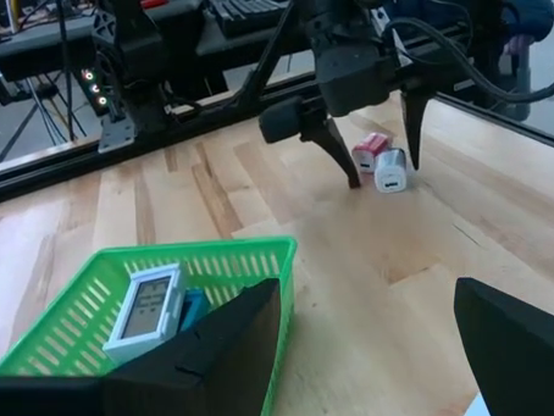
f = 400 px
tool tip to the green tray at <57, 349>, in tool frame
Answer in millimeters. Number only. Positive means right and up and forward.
-177, -97, +99
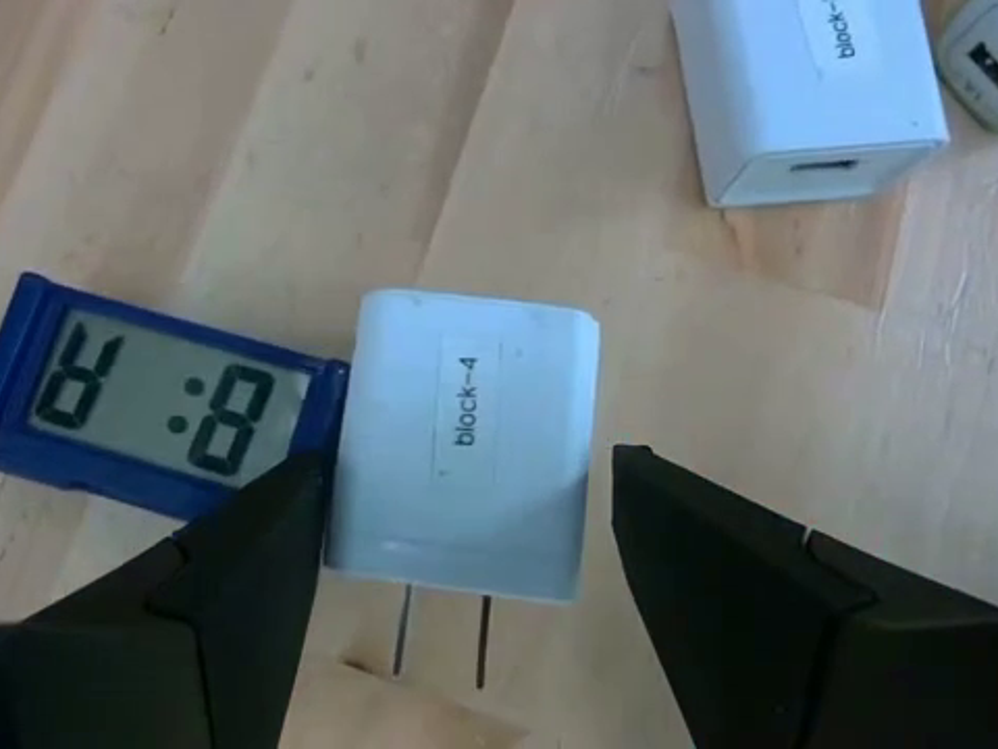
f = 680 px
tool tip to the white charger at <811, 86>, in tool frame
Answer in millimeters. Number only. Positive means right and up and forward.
+56, +60, +28
